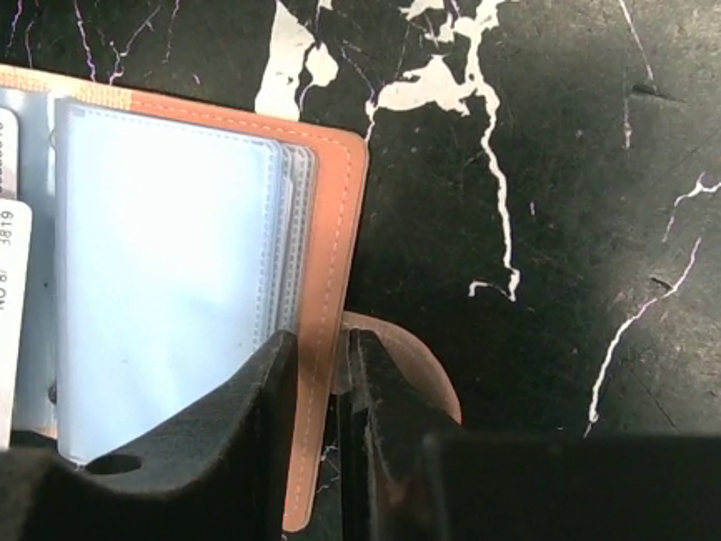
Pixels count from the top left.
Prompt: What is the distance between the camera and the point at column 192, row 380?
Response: About 15.9 cm.

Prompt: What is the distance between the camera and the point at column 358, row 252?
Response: About 14.9 cm.

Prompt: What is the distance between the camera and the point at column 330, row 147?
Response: About 14.2 cm.

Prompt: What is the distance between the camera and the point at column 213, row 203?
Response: About 14.6 cm.

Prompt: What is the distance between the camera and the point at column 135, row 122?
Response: About 14.8 cm.

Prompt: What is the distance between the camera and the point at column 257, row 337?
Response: About 15.1 cm.

